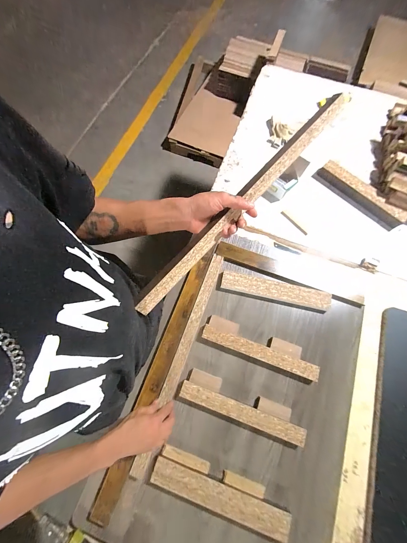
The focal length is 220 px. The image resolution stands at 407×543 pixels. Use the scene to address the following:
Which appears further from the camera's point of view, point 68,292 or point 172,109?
point 172,109

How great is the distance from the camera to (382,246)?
0.692 m

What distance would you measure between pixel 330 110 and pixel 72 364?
586 mm

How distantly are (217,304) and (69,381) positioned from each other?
455 millimetres

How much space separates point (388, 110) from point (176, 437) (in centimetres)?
132.9

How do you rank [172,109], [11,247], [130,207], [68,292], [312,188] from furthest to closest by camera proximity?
1. [172,109]
2. [312,188]
3. [130,207]
4. [68,292]
5. [11,247]

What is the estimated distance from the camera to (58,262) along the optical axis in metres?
0.190

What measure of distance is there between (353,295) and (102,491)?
811 mm

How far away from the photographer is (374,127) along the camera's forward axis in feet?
2.702

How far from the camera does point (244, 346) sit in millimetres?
568

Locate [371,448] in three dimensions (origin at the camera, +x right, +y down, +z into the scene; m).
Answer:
(0.419, 0.443, 0.536)

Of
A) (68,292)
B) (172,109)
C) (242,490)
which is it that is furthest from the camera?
(172,109)

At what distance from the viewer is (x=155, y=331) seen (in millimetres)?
565

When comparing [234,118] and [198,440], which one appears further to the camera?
[234,118]

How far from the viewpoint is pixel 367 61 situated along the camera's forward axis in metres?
1.881

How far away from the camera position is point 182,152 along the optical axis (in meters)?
1.710

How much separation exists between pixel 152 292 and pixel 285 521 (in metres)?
0.575

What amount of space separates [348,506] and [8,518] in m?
0.673

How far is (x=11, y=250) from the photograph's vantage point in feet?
0.519

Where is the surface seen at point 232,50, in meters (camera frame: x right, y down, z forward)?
(0.216, -1.613, 1.606)

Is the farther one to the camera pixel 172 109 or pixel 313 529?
pixel 172 109

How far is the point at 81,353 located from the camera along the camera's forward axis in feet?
0.721

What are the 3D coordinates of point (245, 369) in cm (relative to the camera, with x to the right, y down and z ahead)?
(11.3, 26.1, 57.1)
